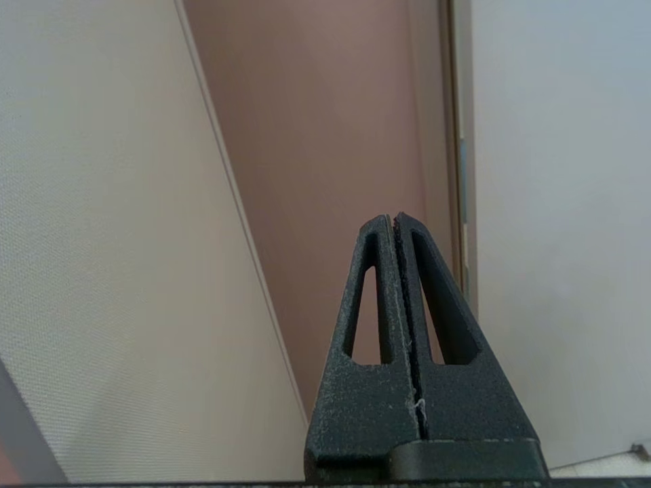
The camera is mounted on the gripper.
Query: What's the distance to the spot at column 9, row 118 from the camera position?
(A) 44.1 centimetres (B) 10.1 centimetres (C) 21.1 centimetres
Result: (C) 21.1 centimetres
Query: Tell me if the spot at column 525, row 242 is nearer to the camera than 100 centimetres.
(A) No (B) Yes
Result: (B) Yes
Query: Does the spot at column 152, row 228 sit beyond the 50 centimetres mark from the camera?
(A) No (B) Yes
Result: (A) No
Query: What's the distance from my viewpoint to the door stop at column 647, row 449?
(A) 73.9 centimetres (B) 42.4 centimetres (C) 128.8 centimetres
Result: (A) 73.9 centimetres
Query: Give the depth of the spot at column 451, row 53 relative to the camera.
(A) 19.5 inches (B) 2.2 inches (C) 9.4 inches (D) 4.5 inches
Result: (A) 19.5 inches
